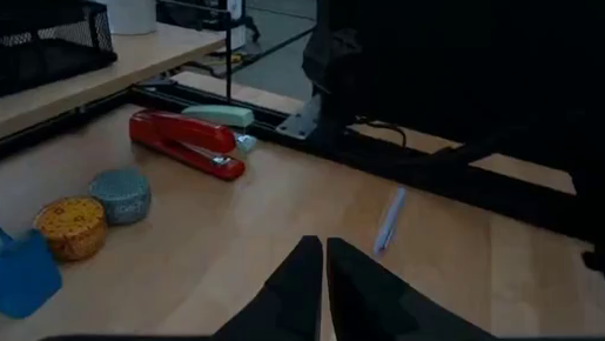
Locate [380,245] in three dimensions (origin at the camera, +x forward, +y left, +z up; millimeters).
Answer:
(427, -86, -84)

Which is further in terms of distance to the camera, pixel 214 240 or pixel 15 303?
pixel 214 240

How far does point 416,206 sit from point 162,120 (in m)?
0.365

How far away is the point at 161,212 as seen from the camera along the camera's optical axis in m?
0.437

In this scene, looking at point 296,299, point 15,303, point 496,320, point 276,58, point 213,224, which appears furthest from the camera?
point 276,58

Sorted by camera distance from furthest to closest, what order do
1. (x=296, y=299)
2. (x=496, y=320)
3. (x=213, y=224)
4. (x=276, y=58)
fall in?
(x=276, y=58)
(x=213, y=224)
(x=496, y=320)
(x=296, y=299)

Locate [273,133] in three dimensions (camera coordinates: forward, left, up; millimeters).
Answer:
(604, 47, 58)

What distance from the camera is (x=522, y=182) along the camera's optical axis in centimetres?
55.4

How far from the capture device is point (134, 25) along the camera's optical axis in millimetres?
497

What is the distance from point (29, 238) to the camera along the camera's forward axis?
29.2 cm

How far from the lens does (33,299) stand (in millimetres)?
305

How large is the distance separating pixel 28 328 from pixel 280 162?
357 millimetres

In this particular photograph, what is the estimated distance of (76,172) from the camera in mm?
485

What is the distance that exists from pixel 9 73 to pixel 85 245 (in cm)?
16.7

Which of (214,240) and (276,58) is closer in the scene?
(214,240)

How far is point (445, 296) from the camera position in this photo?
0.377 m

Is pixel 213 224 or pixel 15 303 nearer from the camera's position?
pixel 15 303

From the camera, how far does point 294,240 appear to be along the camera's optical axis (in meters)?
0.423

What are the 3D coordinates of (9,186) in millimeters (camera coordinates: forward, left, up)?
(446, 358, -19)

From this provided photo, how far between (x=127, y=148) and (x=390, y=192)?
1.263 ft

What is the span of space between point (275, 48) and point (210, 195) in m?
3.279

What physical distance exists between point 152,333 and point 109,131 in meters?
0.392

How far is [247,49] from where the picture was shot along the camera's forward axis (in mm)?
3504
